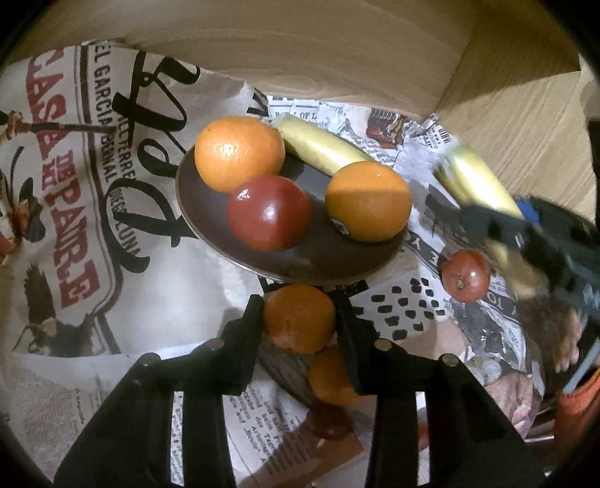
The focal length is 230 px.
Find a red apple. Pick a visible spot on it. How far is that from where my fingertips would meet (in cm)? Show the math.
Where the fingertips would meet: at (299, 302), depth: about 13.1 cm
Red apple: at (268, 214), depth: about 12.0 cm
Ahead = object depth - fingertip depth = 12.0 - 13.1 = -1.1 cm
Right of the fingertips: about -1.6 cm
Down from the fingertips: about -4.9 cm
Straight-line distance = sqrt(ahead^2 + right^2 + down^2) = sqrt((-1.1)^2 + (-1.6)^2 + (-4.9)^2) = 5.3 cm
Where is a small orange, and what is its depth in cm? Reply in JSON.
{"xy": [298, 317], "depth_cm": 9.8}
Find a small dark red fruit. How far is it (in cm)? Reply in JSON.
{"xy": [328, 422], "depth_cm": 8.6}
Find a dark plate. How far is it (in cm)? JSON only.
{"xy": [330, 259], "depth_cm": 15.1}
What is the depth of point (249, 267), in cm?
12.1
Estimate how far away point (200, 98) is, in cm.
17.8
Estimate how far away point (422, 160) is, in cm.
33.4
